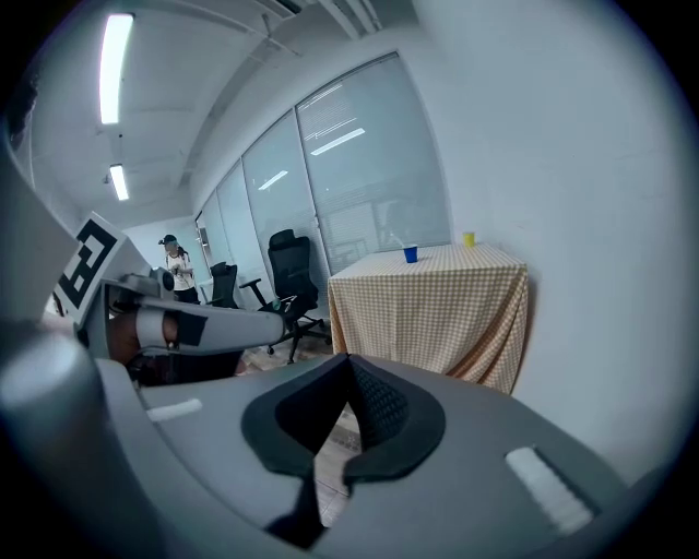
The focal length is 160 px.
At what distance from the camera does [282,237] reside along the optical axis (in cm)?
153.3

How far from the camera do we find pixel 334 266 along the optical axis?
1.532m

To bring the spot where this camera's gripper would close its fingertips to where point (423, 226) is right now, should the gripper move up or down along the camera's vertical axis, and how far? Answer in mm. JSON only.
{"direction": "up", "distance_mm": 381}

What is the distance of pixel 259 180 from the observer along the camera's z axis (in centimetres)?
169.1

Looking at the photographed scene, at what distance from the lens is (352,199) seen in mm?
1253

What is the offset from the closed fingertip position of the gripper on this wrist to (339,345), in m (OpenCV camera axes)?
(-0.048, 0.335, 0.737)

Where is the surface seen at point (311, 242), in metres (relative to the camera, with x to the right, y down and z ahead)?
(-0.364, -0.298, 1.564)

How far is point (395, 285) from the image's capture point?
24.76 inches

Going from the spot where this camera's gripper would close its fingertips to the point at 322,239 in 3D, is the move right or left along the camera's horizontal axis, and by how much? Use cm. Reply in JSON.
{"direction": "left", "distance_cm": 24.0}

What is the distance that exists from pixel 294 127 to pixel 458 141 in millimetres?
1469

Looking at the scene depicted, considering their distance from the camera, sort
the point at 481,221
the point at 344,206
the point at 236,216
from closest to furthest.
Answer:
the point at 481,221 → the point at 344,206 → the point at 236,216

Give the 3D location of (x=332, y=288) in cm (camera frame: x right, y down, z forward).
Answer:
(-7.9, 7.2, 77.3)

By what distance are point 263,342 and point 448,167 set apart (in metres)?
1.246

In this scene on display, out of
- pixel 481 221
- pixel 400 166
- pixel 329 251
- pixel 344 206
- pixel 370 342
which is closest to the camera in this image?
pixel 370 342

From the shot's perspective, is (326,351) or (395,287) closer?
(395,287)

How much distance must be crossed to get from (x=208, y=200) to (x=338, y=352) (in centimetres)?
382.2

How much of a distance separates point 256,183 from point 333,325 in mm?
1975

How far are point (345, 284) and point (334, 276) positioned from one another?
7.9 centimetres

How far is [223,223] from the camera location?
241.0cm

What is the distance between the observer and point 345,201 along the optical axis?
128.4 centimetres

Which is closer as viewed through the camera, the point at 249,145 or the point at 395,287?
the point at 395,287

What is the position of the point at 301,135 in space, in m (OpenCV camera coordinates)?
(-0.451, -1.314, 1.270)

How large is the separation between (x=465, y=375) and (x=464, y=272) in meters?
0.523

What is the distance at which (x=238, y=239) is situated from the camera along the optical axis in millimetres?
2257

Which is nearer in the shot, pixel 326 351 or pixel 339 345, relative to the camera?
pixel 339 345

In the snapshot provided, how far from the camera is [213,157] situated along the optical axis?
200.7cm

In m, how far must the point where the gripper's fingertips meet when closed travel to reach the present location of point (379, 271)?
0.622
